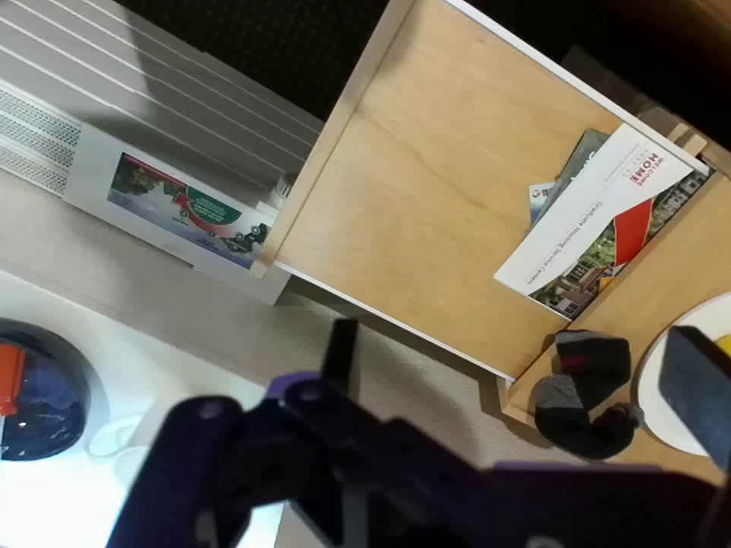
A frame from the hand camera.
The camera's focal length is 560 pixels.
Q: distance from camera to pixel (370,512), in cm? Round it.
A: About 10 cm from the camera.
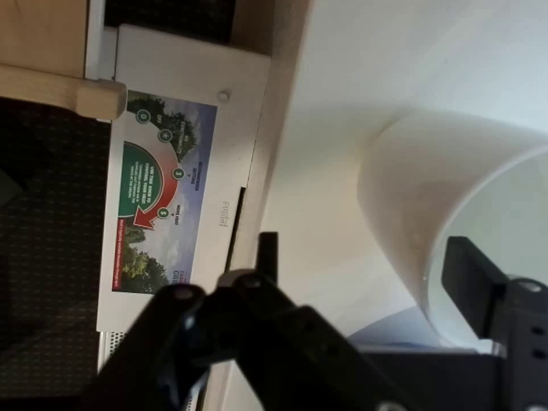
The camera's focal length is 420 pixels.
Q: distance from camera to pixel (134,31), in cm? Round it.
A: About 34 cm from the camera.
